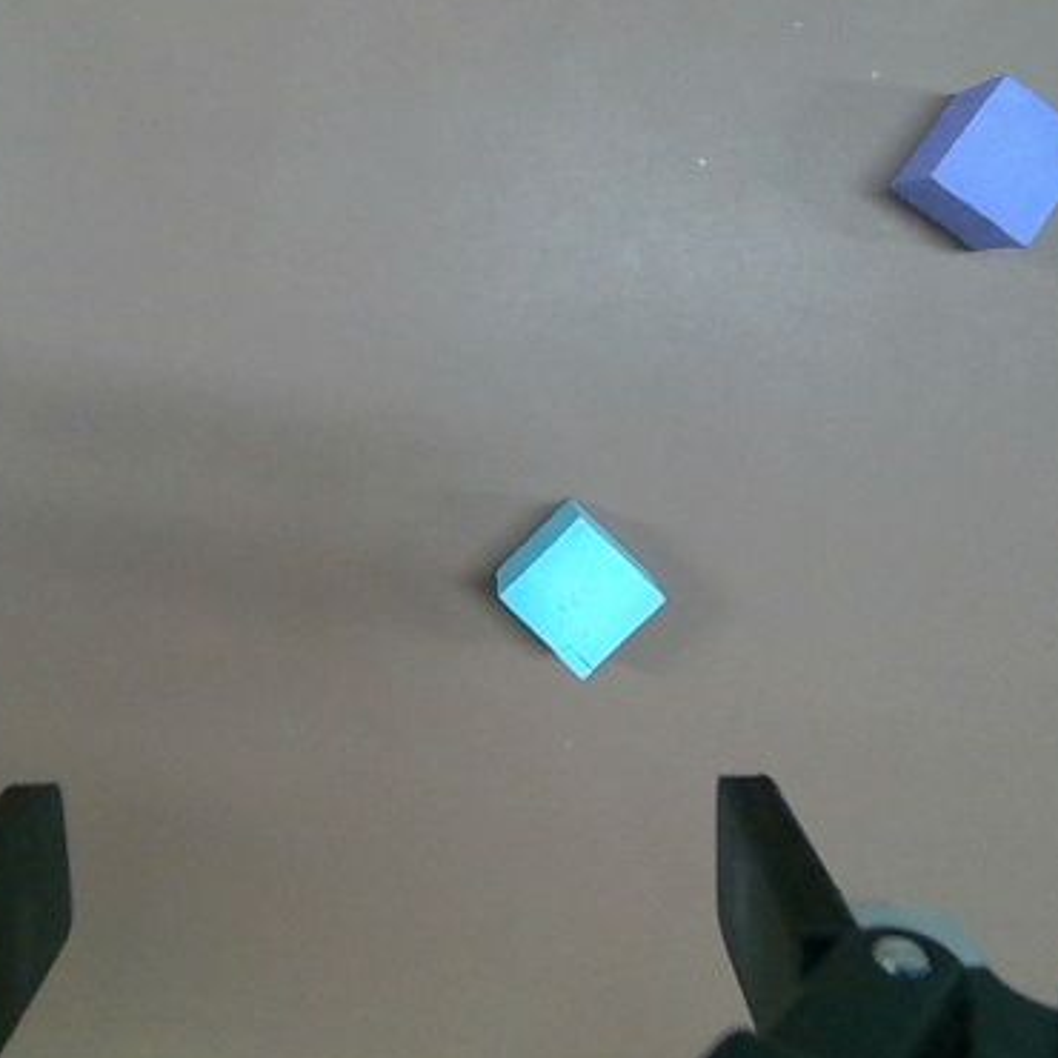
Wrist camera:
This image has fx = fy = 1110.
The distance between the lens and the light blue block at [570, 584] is 555 mm.
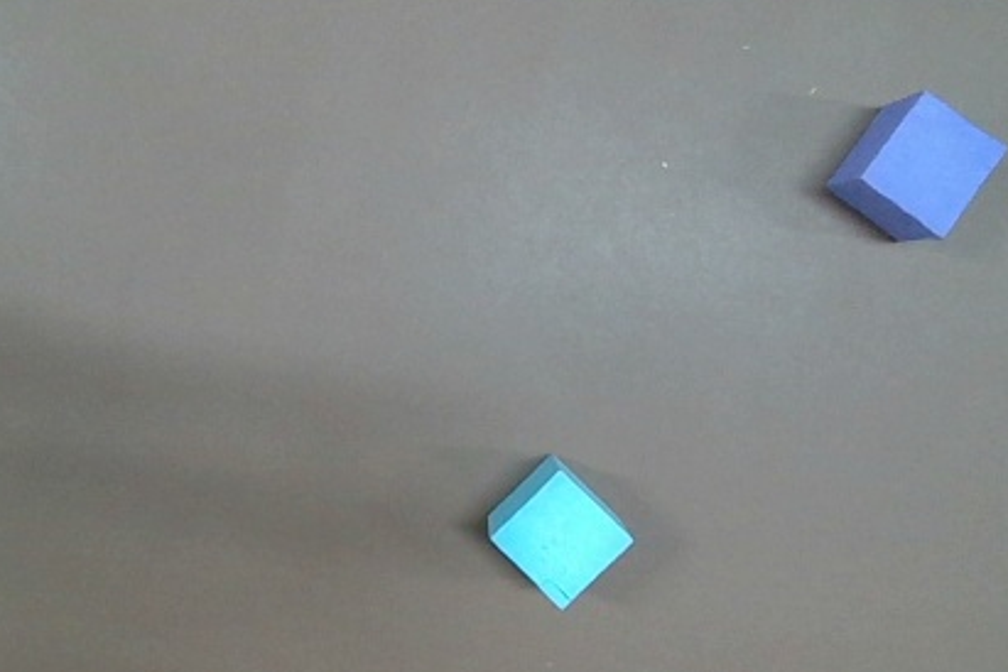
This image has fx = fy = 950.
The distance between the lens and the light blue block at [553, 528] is 555 mm.
